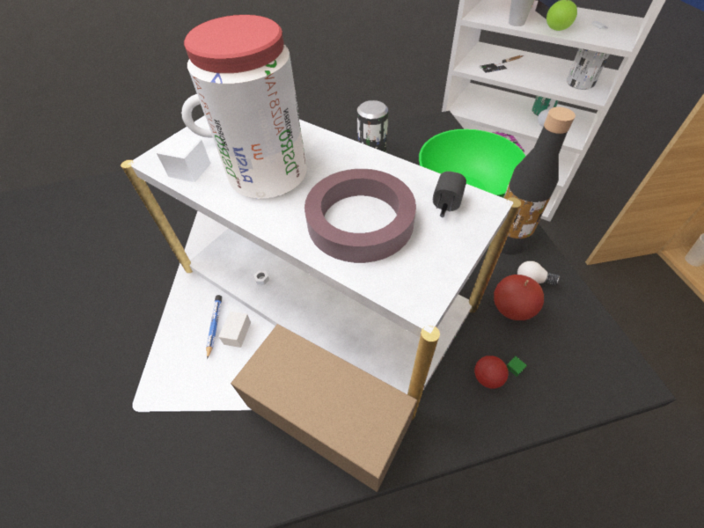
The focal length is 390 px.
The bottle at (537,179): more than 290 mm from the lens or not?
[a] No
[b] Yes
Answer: [b]
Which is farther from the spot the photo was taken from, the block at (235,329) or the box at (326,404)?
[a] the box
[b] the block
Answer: [b]
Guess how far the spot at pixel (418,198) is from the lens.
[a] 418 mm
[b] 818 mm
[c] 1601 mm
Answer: [a]
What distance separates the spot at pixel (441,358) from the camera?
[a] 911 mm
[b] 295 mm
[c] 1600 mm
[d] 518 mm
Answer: [d]
